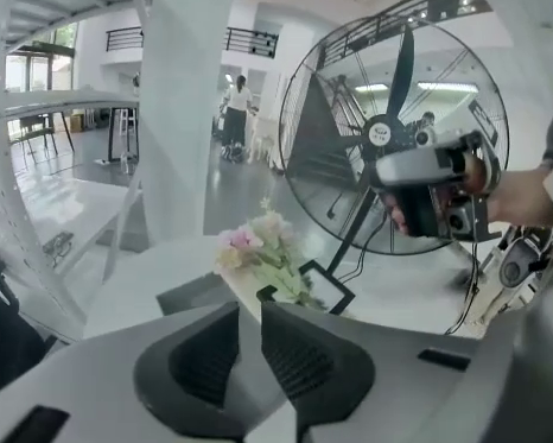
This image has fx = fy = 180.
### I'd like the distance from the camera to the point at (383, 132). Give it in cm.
~44.2 centimeters.

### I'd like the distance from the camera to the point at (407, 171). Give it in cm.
~14.4 centimeters.

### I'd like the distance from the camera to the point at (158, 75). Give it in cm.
~37.2 centimeters.

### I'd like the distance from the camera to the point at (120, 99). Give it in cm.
~35.4 centimeters.

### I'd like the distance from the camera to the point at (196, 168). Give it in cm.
~56.5 centimeters.

